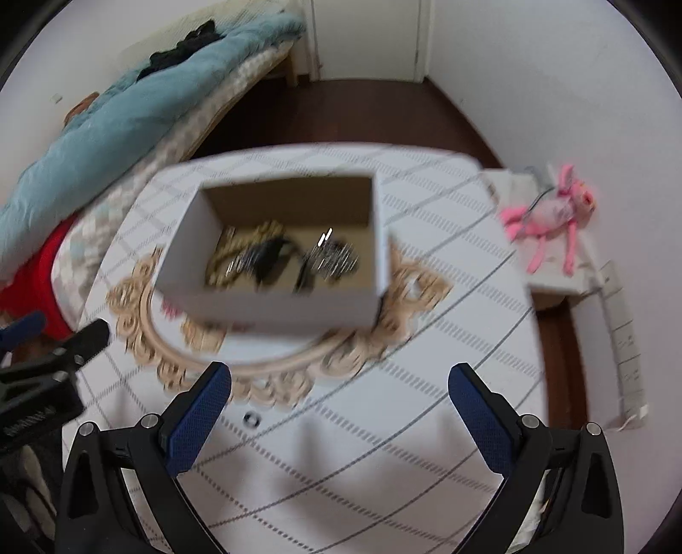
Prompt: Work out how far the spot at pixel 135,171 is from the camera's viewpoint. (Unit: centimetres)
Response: 37.1 centimetres

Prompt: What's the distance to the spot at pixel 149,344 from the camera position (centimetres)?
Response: 21.7 centimetres

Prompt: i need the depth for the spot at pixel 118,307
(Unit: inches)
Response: 9.4 inches

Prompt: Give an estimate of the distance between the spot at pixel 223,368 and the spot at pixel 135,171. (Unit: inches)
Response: 20.7 inches

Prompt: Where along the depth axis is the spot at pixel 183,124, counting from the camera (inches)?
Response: 18.6 inches

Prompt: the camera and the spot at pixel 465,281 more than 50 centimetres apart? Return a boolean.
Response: false

